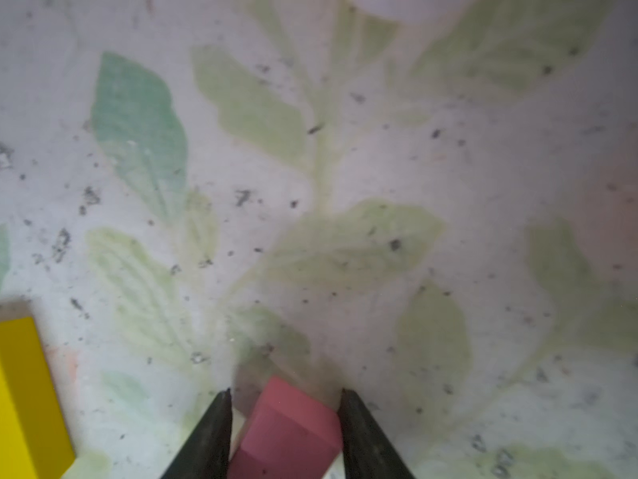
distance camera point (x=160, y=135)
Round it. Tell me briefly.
The z-distance from the camera to point (x=160, y=135) is 0.09 metres.
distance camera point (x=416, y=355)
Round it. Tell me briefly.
The z-distance from the camera to point (x=416, y=355) is 0.10 metres.
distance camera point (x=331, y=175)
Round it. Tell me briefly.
The z-distance from the camera to point (x=331, y=175) is 0.09 metres.
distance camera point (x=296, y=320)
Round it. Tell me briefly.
The z-distance from the camera to point (x=296, y=320) is 0.09 metres.
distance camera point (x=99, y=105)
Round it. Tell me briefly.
The z-distance from the camera to point (x=99, y=105) is 0.08 metres.
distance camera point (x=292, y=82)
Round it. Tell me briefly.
The z-distance from the camera to point (x=292, y=82) is 0.09 metres.
